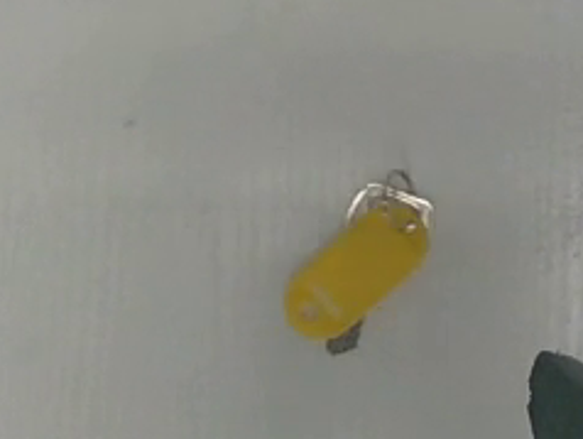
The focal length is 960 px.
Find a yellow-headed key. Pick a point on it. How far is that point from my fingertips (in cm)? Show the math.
Where the fingertips would meet: at (253, 373), depth: about 14.9 cm
Yellow-headed key: at (358, 275), depth: about 27.1 cm
Ahead = object depth - fingertip depth = 27.1 - 14.9 = 12.2 cm
Right of the fingertips: about 2.9 cm
Down from the fingertips: about -1.3 cm
Straight-line distance = sqrt(ahead^2 + right^2 + down^2) = sqrt(12.2^2 + 2.9^2 + (-1.3)^2) = 12.6 cm
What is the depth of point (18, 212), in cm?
30.0
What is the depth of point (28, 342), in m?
0.301
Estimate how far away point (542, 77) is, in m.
0.267
